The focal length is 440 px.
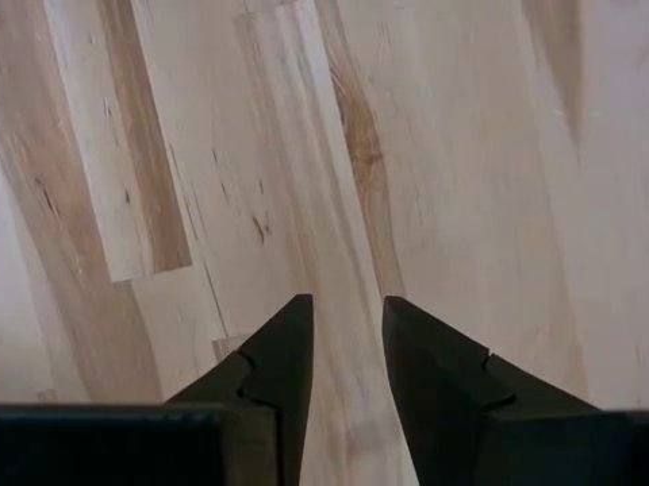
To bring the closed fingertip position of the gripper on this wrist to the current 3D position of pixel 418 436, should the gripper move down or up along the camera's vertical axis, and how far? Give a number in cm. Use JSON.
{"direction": "down", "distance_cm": 1.7}

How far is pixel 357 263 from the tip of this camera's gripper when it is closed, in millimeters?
107

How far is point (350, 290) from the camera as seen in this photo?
21.6 cm

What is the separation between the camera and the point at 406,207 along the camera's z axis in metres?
0.214

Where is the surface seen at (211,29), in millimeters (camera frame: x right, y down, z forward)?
(-56, -105, 213)

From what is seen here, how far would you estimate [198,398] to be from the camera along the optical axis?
0.197 ft

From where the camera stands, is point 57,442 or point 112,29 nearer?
point 57,442

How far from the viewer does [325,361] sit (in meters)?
0.218

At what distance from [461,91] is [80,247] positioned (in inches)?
8.06

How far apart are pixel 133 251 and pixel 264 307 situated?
0.238ft

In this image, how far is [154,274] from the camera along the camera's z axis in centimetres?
21.9

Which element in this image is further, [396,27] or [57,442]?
[396,27]

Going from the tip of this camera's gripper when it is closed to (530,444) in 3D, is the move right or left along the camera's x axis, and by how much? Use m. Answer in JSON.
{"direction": "right", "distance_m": 0.016}

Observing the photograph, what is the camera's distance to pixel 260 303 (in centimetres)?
21.8

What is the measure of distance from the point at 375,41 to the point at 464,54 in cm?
4.3

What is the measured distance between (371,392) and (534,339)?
84 mm

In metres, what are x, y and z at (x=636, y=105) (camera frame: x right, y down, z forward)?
(0.146, -0.064, 0.208)

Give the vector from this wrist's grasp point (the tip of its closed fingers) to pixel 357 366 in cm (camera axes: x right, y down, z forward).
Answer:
(1.0, 4.1, 10.8)

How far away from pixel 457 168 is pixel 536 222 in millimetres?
46

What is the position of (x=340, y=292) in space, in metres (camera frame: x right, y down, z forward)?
(0.007, 0.024, 0.216)

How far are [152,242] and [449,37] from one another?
0.578 feet

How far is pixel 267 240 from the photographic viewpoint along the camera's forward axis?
8.52 inches

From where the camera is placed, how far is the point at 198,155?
21.6 centimetres

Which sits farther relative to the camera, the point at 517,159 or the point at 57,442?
the point at 517,159

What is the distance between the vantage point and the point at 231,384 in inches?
2.49
